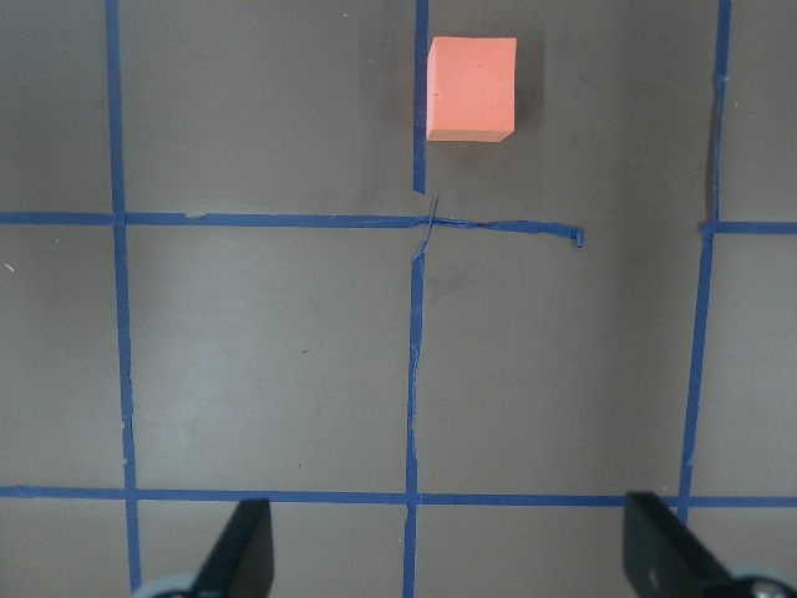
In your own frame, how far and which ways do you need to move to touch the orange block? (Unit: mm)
34 mm to the right, 191 mm up and 258 mm forward, gripper frame.
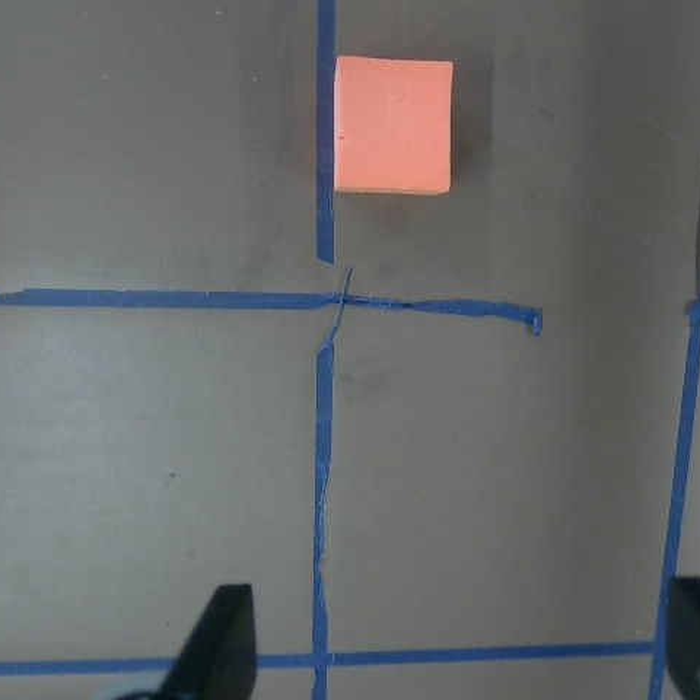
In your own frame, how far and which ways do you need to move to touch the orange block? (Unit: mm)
21 mm to the left, 162 mm up and 192 mm forward, gripper frame.
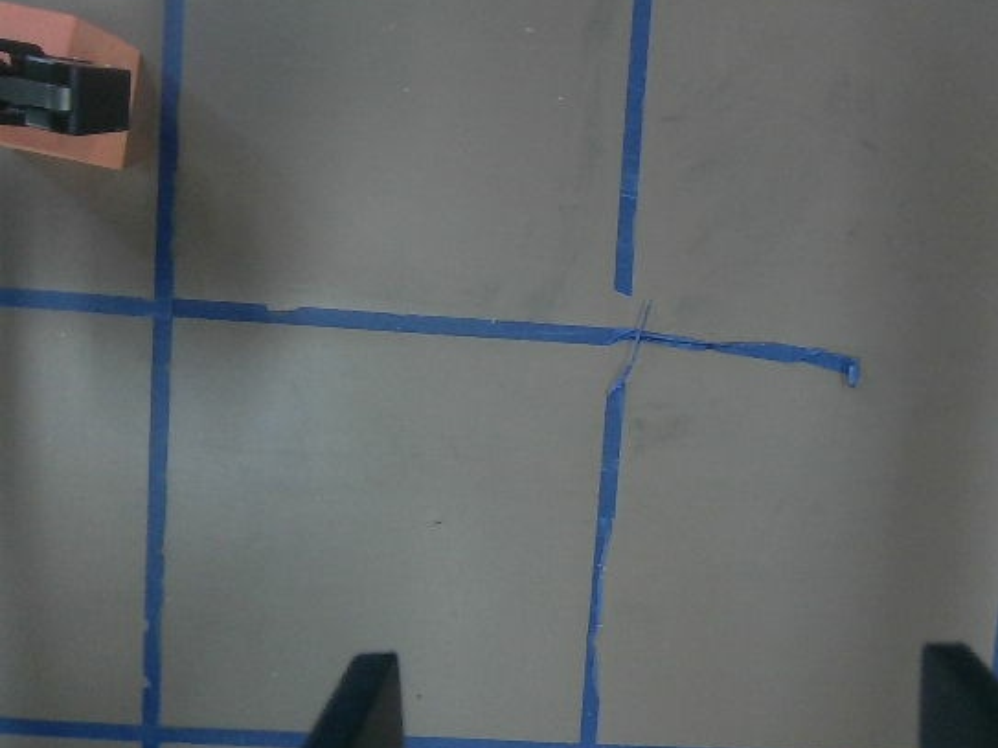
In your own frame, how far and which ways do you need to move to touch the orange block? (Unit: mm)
250 mm to the left, 179 mm up and 235 mm forward, gripper frame.
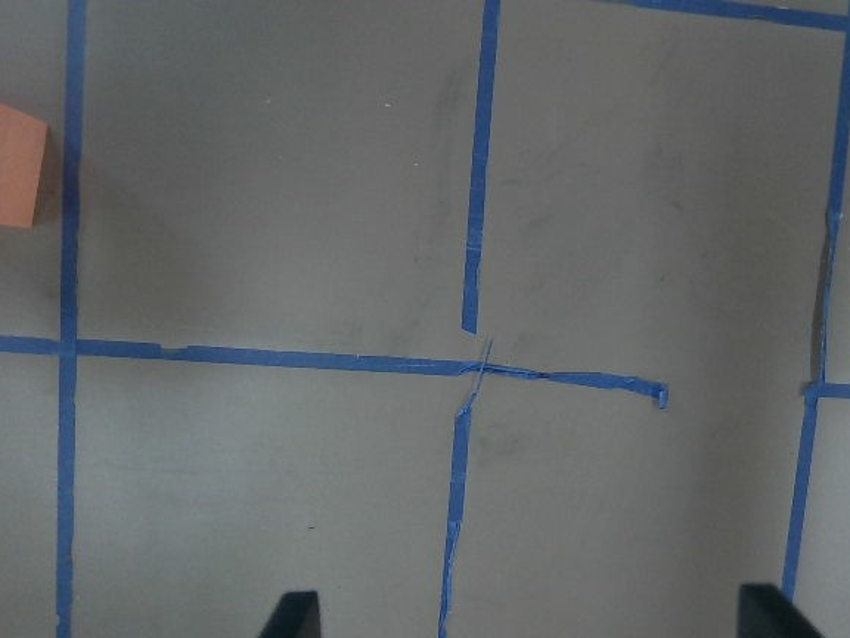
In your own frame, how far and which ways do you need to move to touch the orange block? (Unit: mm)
266 mm to the left, 159 mm up and 235 mm forward, gripper frame.
